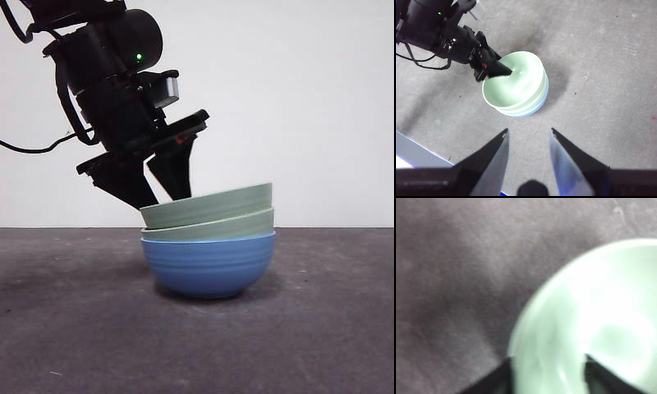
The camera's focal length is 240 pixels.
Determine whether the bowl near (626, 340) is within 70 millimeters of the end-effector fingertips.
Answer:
No.
